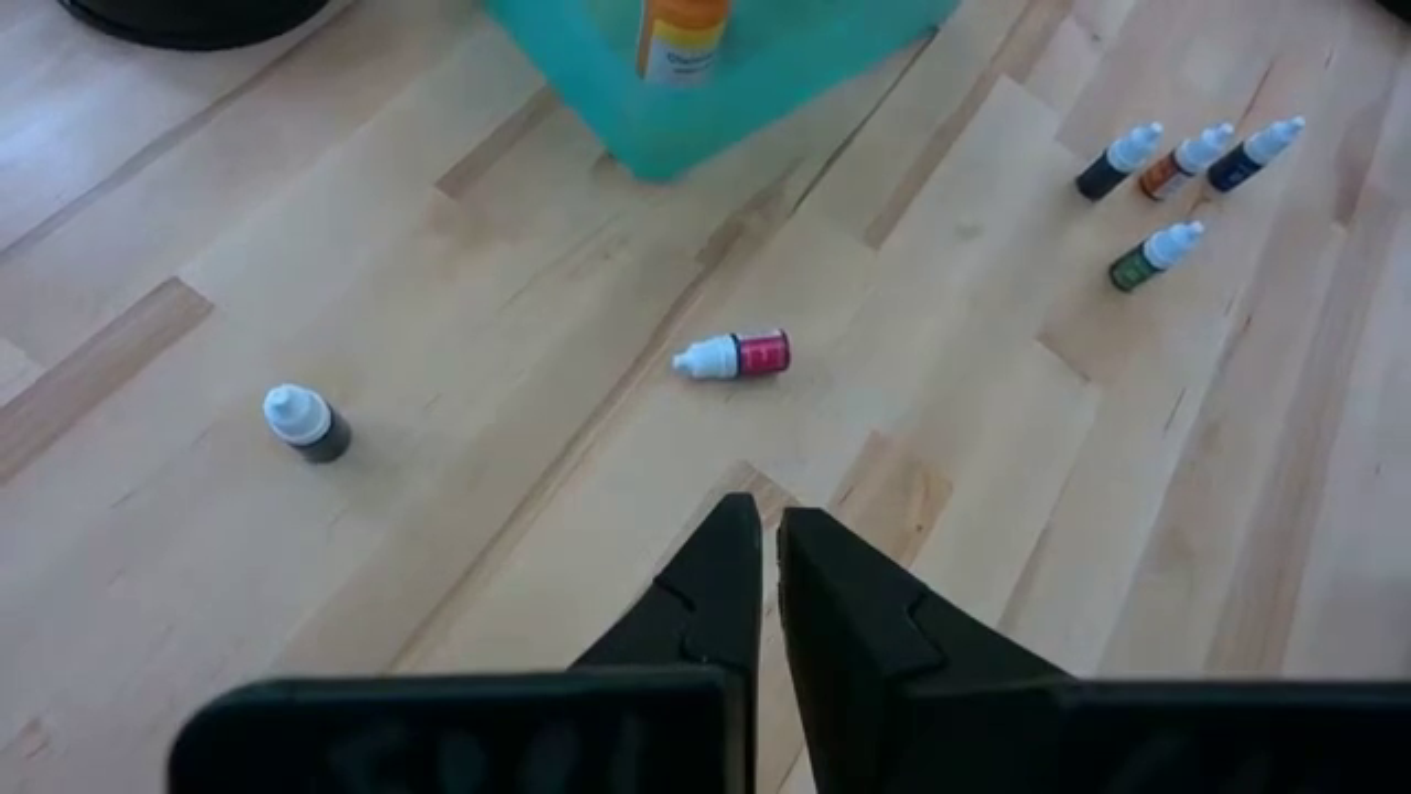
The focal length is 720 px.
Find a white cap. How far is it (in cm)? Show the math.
Position in the image: (296, 409)
Edges: (283, 440), (308, 390)
Apparent span = √((308 - 283)² + (440 - 390)²) = 56 px
True span ≈ 1.8 cm
Distance from the camera = focal length × true span / apparent span = 720 × 1.8 / 56 = 23.1 cm
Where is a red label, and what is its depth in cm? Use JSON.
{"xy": [761, 349], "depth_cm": 29.6}
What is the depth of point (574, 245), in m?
0.314
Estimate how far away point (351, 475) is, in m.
0.265
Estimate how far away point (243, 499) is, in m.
0.255
